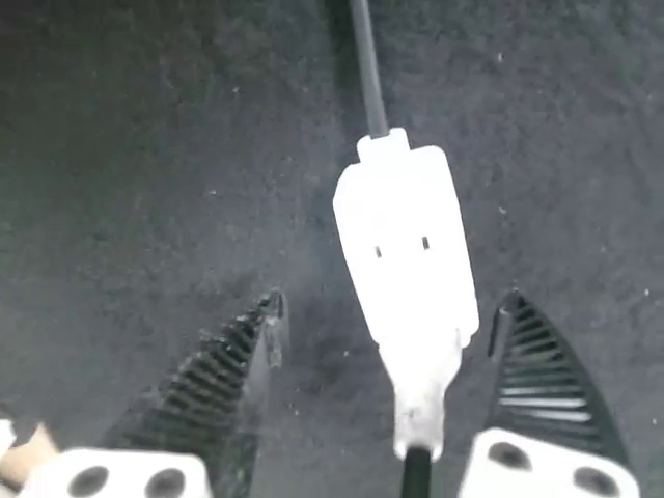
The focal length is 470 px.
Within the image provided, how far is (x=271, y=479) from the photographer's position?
0.608ft

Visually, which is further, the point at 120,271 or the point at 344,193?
the point at 120,271

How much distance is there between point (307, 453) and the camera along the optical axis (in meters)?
0.179

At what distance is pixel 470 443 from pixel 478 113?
121 millimetres

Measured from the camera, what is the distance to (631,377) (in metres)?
0.160

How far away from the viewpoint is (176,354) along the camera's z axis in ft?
0.517

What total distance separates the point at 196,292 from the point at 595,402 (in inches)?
4.27

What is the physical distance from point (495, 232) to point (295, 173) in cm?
5.9

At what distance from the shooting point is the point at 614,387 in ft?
0.531

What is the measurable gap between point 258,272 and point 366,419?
0.231 ft

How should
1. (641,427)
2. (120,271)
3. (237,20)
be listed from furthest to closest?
1. (641,427)
2. (120,271)
3. (237,20)

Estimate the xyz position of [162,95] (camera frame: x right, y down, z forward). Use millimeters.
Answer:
(-41, -37, 119)

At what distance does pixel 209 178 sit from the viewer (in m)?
0.129

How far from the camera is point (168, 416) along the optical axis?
8.5 cm

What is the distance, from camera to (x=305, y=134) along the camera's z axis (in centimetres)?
12.3

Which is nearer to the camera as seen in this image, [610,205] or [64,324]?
[610,205]

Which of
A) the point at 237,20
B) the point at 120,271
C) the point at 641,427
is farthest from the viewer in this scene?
the point at 641,427

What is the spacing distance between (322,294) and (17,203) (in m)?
0.091

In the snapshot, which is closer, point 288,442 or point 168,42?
point 168,42

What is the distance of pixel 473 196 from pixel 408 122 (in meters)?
0.028

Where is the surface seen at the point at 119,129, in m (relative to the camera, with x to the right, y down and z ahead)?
(-0.054, -0.029, 0.123)

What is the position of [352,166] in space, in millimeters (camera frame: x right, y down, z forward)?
(7, -20, 124)

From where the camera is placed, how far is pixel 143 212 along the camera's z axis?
0.134m
